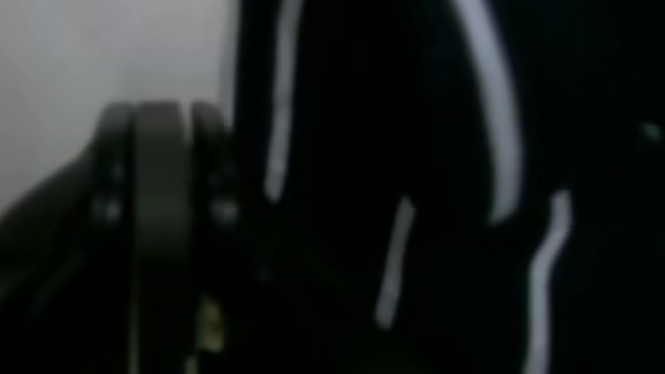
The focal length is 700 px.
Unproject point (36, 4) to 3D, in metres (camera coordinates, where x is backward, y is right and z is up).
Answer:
(-0.142, -0.063, 0.040)

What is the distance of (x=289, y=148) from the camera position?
139 mm

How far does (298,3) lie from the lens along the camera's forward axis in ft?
0.45

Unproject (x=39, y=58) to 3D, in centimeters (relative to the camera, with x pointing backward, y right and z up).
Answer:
(-14.2, -6.3, 2.8)

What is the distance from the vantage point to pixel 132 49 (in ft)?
0.46

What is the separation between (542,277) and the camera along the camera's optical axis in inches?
5.57

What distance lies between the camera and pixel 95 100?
141 millimetres

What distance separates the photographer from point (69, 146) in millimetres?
142

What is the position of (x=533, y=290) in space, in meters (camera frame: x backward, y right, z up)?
(-0.141, 0.035, -0.019)

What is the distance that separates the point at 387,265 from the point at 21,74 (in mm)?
86

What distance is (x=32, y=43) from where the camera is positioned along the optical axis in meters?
0.14

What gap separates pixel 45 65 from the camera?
0.14 m

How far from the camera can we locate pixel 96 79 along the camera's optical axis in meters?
0.14
